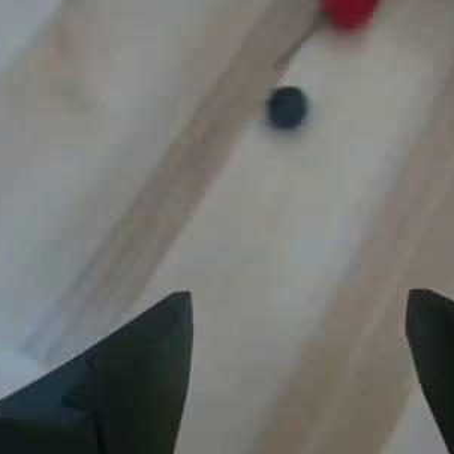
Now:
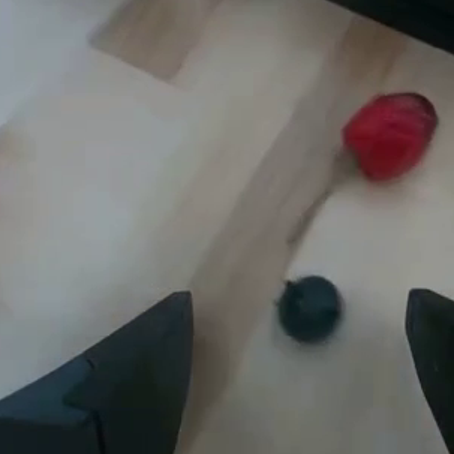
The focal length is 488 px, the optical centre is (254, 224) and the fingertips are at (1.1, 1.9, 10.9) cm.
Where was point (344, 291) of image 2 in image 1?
[312, 96]
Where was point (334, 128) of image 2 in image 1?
out of view
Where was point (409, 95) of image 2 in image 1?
out of view
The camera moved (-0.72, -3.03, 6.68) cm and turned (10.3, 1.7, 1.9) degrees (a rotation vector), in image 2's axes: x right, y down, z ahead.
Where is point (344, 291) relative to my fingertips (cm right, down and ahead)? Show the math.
Same point in image 1: (312, 96)
Lens distortion: small
Without the rotation = (312, 96) rotated by (-10.3, -1.7, -1.9) degrees = (293, 185)
Parallax in y = 185 − 291 = -106 px
Pixels from centre = 185 − 224 = -39 px
Depth = (focal length × move down − pixels from centre × move ahead) / parallax = (488 × (-3.03) − (-39) × 6.68) / (-106) = (-1478.64 − (-260.52)) / (-106) = -1218.12 / (-106) = 11.5 cm
Right of the camera = (x − centre x) × depth / focal length = (344 − 254) × 11.5 / 488 = 2.1 cm
Down from the camera = (y − centre y) × depth / focal length = (291 − 224) × 11.5 / 488 = 1.6 cm
From the fingertips = (right, down, depth) − fingertips = (2.1, 1.6, 11.5) − (1.1, 1.9, 10.9) = (1.0, -0.3, 0.6) cm
Between the fingers? maybe
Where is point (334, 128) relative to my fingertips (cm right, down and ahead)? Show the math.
Same point in image 1: out of view, so can't triangulate
Depth by eye ≈ 13.9 cm
Right of the camera = (x − centre x) × depth / focal length = (334 − 254) × 13.9 / 488 = 2.3 cm
Down from the camera = (y − centre y) × depth / focal length = (128 − 224) × 13.9 / 488 = -2.7 cm
From the fingertips = (right, down, depth) − fingertips = (2.3, -2.7, 13.9) − (1.1, 1.9, 10.9) = (1.2, -4.6, 3.0) cm
Between the fingers? no
